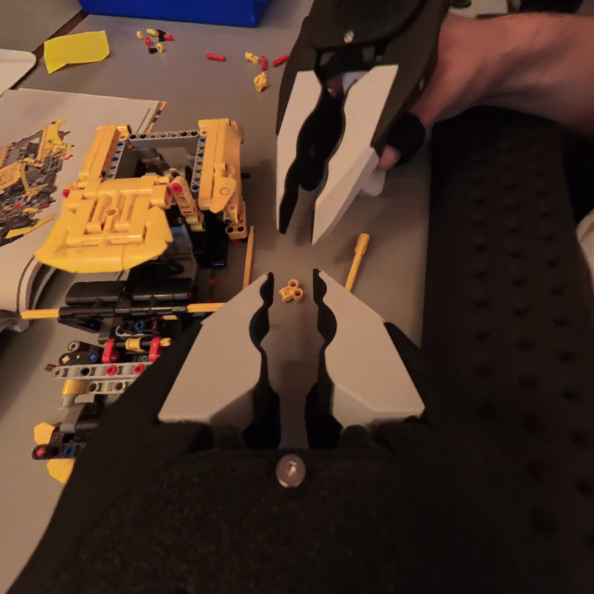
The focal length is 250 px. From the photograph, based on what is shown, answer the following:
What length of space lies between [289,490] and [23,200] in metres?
0.32

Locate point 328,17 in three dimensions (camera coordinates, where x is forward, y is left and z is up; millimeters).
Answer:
(148, -19, 166)

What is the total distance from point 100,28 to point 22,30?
0.367ft

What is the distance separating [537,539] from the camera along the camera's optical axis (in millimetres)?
114

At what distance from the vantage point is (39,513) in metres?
0.14

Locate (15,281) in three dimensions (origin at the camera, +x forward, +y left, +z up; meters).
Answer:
(0.178, 0.202, 0.011)

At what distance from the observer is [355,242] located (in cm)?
20.3

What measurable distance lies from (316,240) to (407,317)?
0.279ft

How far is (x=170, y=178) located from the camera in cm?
14.8

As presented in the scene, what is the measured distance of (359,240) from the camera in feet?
0.64

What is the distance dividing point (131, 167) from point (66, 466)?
0.673ft

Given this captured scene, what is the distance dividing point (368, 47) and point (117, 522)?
0.701ft

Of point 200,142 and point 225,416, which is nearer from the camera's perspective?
point 225,416

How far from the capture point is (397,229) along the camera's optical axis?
0.677 ft

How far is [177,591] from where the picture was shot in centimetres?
3.7

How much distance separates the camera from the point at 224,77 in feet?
0.97

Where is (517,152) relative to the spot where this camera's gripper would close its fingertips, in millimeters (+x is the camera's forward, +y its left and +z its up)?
(55, -183, 106)

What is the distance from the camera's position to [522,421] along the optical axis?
0.436ft

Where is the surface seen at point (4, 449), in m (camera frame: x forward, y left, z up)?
(0.153, 0.180, -0.094)

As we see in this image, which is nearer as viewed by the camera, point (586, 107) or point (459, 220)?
point (459, 220)

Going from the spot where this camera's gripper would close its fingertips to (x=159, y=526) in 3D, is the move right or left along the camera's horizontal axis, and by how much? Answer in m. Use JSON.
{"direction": "left", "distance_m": 0.023}

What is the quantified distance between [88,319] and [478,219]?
0.27 m

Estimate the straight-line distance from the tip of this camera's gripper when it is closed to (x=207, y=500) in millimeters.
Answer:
120

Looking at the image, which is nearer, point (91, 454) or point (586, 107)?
point (91, 454)

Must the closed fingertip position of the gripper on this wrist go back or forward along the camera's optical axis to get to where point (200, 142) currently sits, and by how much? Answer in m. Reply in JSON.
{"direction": "forward", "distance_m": 0.038}

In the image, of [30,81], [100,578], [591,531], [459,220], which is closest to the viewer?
[100,578]

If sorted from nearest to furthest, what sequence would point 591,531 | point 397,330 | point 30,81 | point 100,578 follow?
point 100,578
point 397,330
point 591,531
point 30,81
